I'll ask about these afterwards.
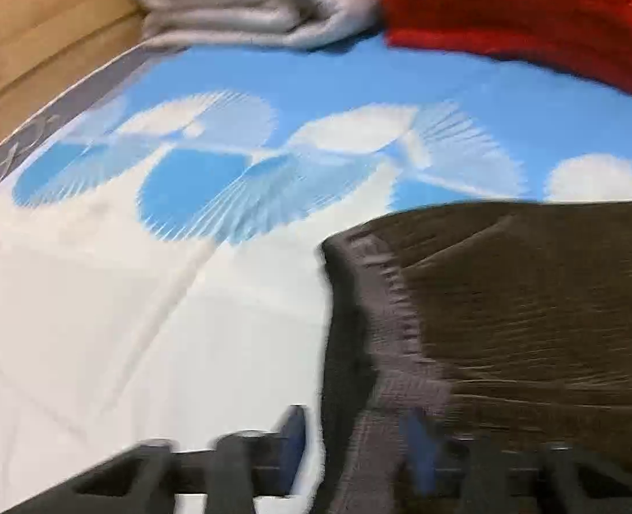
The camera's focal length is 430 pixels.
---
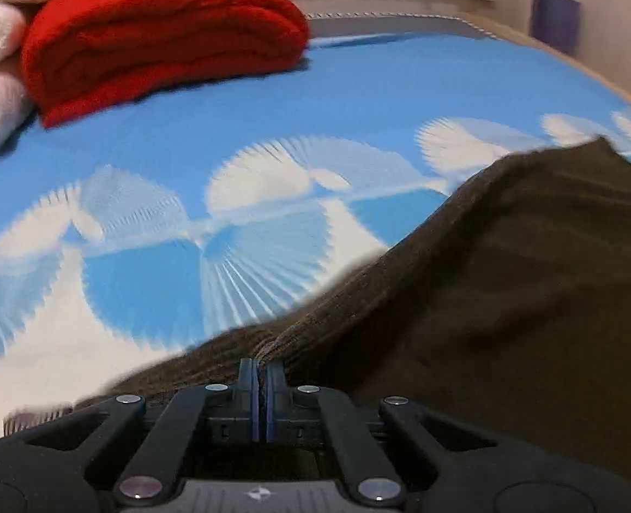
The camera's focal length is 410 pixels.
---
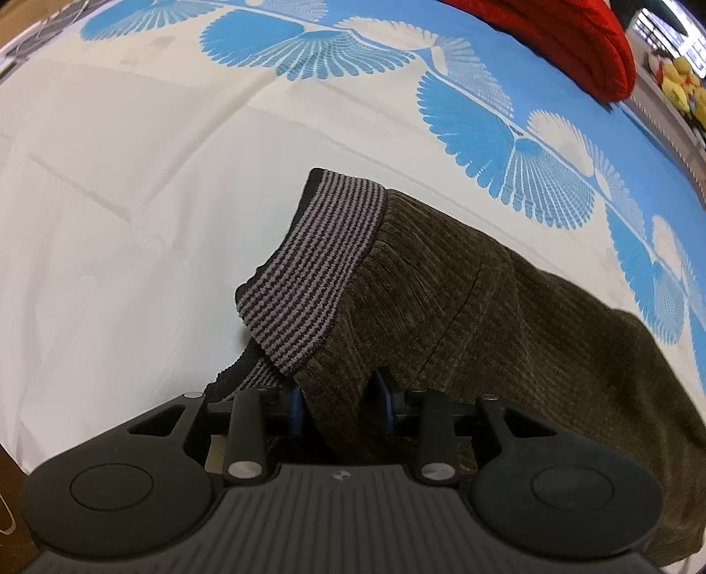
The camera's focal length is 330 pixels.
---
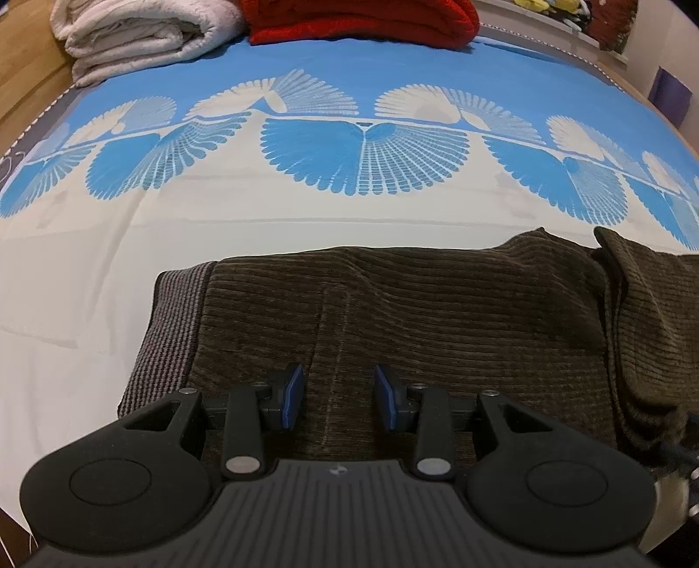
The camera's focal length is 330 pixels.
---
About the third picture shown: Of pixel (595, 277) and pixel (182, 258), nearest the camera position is pixel (182, 258).
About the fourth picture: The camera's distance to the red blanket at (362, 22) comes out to 23 inches.
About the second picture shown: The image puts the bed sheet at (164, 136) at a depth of 24 inches.
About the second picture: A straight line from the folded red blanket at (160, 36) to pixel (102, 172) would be 12 inches long.
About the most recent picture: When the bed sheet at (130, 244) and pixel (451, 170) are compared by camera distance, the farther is pixel (451, 170).
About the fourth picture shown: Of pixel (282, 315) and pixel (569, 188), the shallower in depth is pixel (282, 315).
